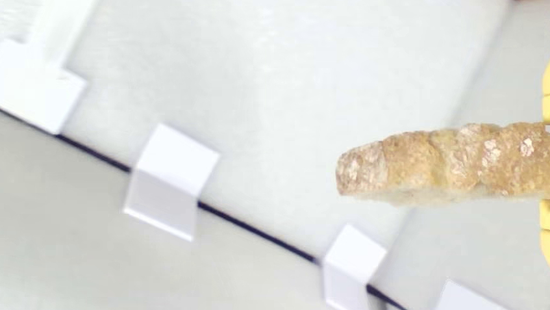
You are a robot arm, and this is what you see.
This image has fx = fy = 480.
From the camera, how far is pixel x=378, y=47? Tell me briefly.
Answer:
Roughly 64.1 cm.
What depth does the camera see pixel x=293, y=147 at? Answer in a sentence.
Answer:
It's about 61.6 cm away.
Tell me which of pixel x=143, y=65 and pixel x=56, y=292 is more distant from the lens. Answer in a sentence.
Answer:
It would be pixel x=143, y=65.
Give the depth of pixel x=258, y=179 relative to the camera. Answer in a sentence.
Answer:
I'd estimate 60.4 cm.
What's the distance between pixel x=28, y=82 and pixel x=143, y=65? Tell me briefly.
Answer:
Looks like 11.2 cm.
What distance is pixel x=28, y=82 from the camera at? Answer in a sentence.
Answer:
It's about 48.2 cm away.
